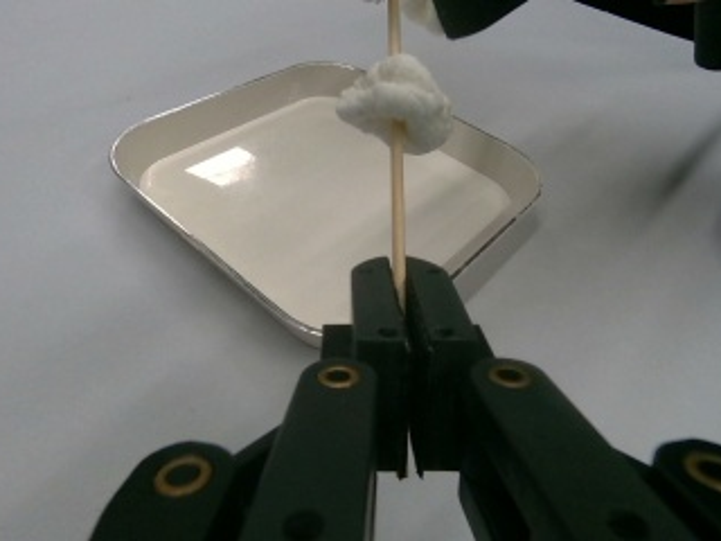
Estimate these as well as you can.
Could you estimate how far the surface at (618, 161) is from the camera?
=> 11 inches
Out of the tray located at (219, 170) and the surface at (674, 339), which one is the farther away?
=> the tray located at (219, 170)
Camera distance of the surface at (577, 43)?
=> 16 inches
Next: the surface at (170, 519) or the surface at (93, 215), which is closer to the camera?
=> the surface at (170, 519)
Give the depth of the surface at (264, 122) relative to the camera.
=> 10 inches
